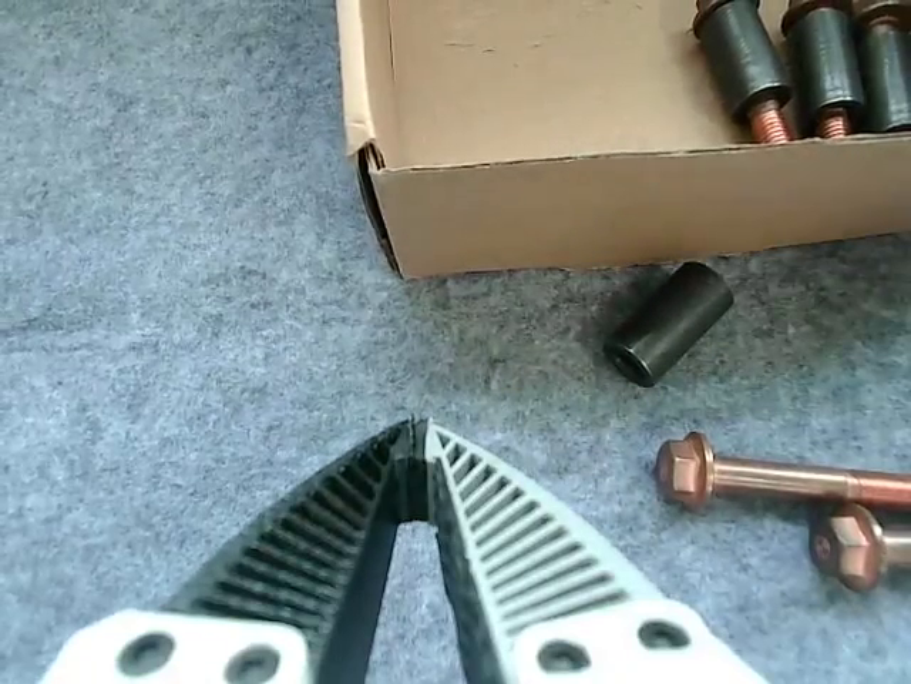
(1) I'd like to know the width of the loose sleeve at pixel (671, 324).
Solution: 1.7 cm
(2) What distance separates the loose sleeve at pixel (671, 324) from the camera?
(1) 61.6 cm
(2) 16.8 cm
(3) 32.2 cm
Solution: (2) 16.8 cm
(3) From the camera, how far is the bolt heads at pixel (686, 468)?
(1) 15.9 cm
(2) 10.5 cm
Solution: (1) 15.9 cm
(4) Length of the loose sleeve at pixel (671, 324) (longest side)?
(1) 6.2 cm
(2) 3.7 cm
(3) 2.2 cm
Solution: (2) 3.7 cm
